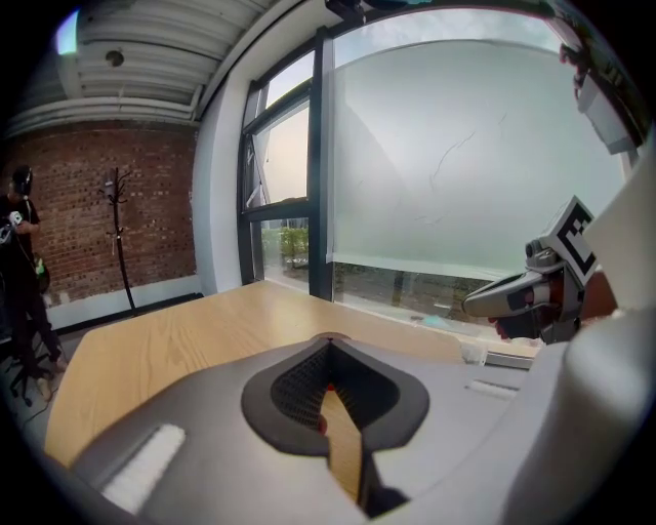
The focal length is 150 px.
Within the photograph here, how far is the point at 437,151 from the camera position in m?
0.467

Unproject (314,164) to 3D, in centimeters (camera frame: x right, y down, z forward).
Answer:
(-6.1, -48.0, 68.7)

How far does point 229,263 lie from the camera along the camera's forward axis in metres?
1.259

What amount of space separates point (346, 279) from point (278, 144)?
1.168 meters

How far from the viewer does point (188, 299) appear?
1734 mm

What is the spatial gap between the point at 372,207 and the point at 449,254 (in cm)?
39.1

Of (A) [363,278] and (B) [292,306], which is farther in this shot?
(A) [363,278]

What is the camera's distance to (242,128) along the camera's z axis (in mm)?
1075

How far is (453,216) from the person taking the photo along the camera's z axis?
1.609 ft

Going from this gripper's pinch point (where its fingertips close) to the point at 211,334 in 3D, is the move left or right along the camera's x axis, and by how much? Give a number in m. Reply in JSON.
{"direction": "left", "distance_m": 0.232}

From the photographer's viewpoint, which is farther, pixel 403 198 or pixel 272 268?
pixel 272 268

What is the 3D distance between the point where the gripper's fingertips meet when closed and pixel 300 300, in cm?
30.7

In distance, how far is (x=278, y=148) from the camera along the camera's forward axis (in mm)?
1041

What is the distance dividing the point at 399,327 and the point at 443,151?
682 mm

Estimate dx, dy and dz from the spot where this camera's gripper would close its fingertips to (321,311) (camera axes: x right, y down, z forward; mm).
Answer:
(-20, 61, 239)

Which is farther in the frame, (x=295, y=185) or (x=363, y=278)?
(x=295, y=185)

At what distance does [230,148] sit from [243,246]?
2.987 ft

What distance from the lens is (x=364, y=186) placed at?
0.686 metres

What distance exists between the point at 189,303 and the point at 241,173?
4.153 ft

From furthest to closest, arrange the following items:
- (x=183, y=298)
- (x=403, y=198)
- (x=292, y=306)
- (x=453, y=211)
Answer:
(x=183, y=298)
(x=403, y=198)
(x=453, y=211)
(x=292, y=306)

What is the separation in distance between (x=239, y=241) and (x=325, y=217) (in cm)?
95.9

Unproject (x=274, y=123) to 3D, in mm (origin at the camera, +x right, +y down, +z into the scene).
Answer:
(-428, -1132, 978)

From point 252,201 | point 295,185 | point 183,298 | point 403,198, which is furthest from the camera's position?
point 183,298

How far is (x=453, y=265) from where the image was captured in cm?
52.3

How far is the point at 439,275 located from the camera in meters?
0.609

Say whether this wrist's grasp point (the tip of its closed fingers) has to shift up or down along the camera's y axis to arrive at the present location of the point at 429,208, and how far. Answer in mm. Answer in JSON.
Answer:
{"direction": "up", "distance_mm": 268}

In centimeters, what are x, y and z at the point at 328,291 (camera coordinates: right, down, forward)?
(1.0, 17.1, 87.4)
